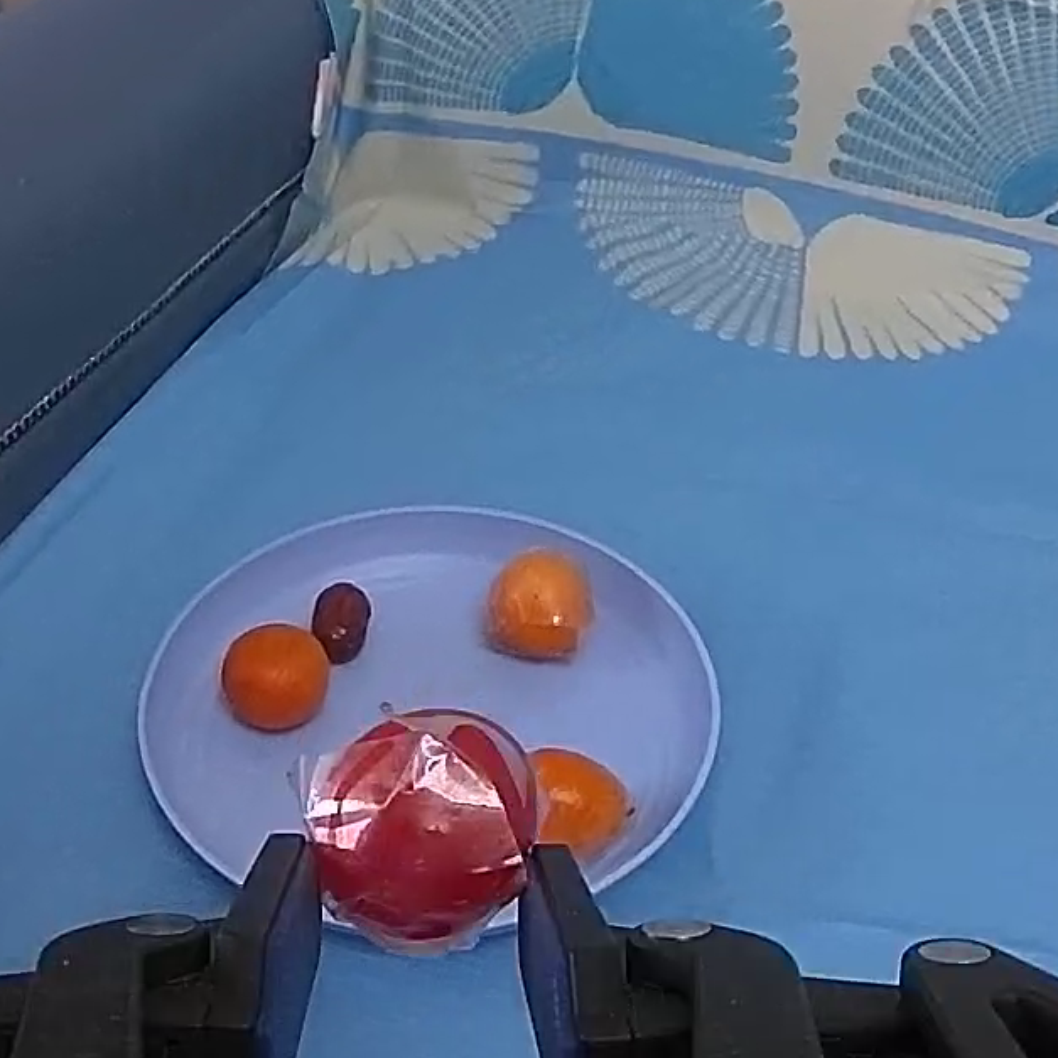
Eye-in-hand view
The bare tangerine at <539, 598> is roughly 39 mm across.
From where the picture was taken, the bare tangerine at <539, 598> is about 461 mm away.
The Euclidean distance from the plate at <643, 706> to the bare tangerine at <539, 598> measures 55 mm.
